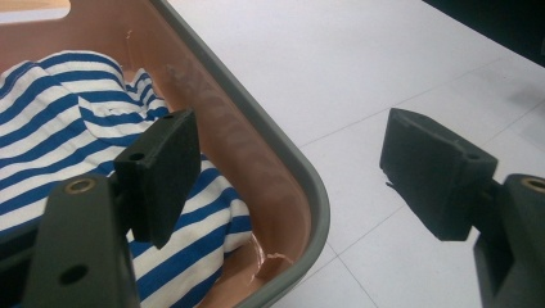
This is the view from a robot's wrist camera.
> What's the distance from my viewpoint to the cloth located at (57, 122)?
~17.3 centimeters
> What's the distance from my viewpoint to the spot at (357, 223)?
~21.4 centimeters
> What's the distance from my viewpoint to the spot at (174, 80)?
~22.5 centimeters
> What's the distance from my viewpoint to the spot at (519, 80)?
~43.1 centimeters
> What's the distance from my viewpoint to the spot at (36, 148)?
~16.7 centimeters
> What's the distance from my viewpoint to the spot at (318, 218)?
~11.1 centimeters
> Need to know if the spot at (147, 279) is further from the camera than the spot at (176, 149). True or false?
true
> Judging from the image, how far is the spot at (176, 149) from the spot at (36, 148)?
~13.4 centimeters
